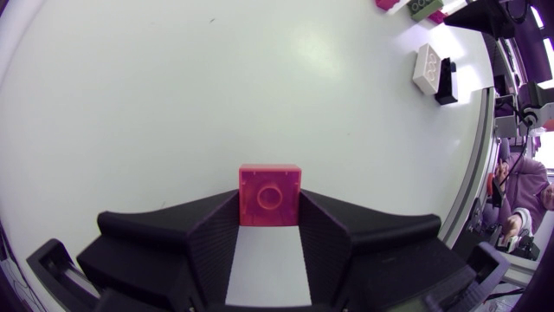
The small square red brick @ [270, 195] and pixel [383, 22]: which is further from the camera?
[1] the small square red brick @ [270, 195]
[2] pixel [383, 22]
2
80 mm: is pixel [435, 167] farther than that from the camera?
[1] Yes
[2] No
1
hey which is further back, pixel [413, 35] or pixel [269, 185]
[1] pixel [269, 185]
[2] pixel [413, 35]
2
